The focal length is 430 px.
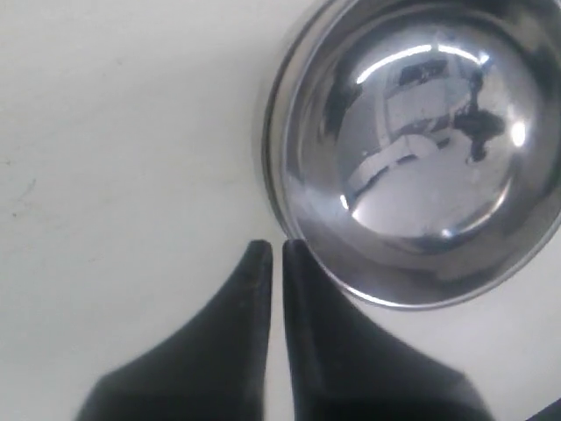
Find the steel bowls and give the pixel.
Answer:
(421, 148)

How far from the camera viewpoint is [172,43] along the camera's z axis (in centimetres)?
20.0

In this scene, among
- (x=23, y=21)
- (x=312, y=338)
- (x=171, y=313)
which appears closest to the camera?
(x=312, y=338)

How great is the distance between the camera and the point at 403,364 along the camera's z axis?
6.4 centimetres

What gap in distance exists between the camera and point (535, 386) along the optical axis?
1.078 feet

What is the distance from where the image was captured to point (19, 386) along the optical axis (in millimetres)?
220

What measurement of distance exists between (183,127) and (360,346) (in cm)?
16.3

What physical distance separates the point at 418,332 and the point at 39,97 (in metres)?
0.254

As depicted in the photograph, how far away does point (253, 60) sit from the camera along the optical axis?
0.696ft

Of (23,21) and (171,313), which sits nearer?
(23,21)

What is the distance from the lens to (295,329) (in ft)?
0.258

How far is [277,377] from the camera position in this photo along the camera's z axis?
0.263 meters

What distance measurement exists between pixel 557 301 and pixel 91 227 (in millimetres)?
314

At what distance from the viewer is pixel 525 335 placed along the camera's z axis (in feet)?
1.023

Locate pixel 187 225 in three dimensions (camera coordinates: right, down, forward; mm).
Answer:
(-47, 18, 222)

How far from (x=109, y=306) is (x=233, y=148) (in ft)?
0.337

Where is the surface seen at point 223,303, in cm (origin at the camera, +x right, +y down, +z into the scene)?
(-1.1, 2.3, 8.7)

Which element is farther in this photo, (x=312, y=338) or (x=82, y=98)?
(x=82, y=98)
